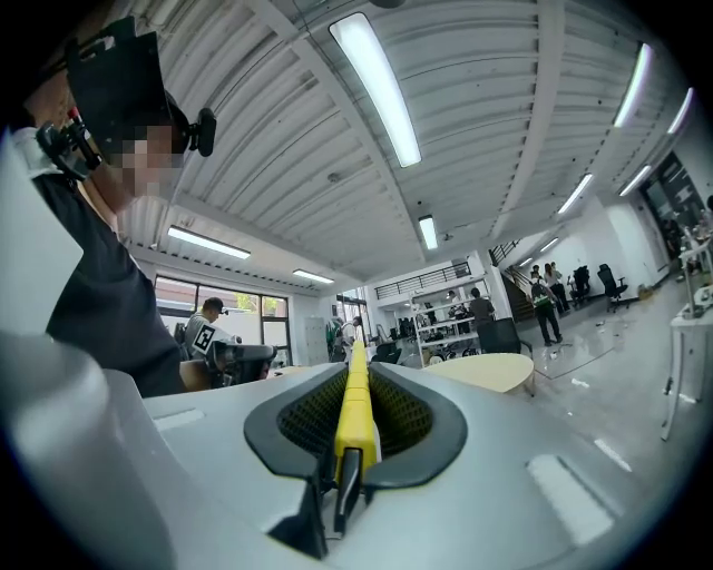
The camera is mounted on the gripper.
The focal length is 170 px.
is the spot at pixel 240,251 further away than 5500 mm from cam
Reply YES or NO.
NO
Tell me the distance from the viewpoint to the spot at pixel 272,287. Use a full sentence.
Seen from the camera, the spot at pixel 272,287 lies at a depth of 446.2 cm.
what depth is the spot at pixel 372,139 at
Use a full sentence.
The camera is separated from the spot at pixel 372,139 by 118.6 cm.
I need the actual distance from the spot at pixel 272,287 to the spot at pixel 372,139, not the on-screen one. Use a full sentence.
The vector from the spot at pixel 272,287 to the spot at pixel 372,139 has a length of 437.9 cm.
